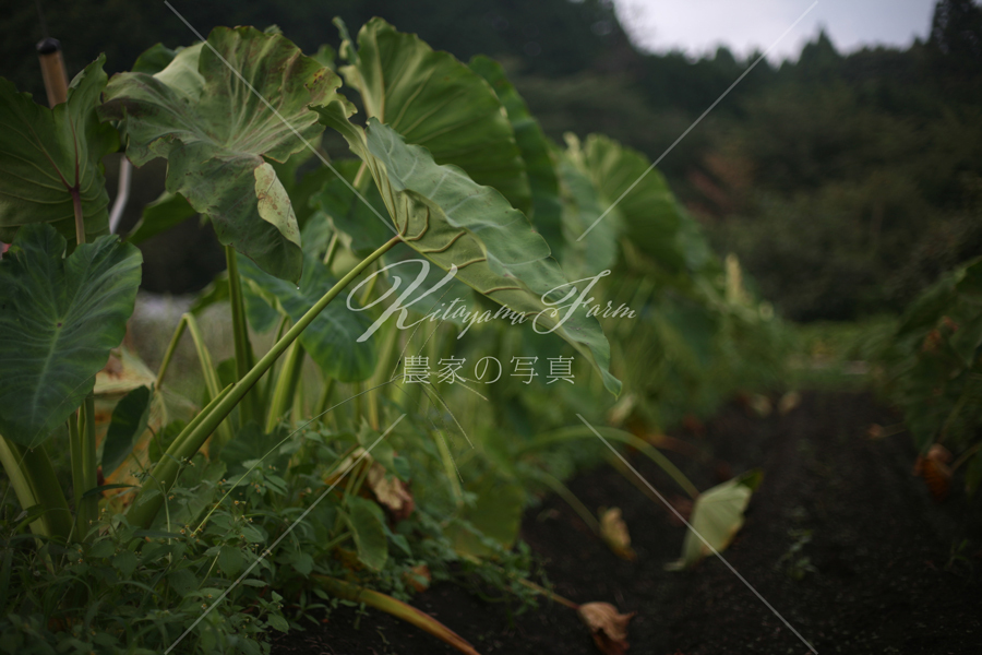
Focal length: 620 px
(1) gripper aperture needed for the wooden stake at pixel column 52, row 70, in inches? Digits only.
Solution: 1.5
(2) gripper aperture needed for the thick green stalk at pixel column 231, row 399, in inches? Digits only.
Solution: 1.0
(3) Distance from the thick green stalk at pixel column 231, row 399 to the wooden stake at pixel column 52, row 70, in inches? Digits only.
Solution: 27.5
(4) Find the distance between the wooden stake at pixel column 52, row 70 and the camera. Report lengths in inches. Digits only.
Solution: 41.2
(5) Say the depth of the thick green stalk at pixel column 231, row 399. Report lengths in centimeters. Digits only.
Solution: 81.5
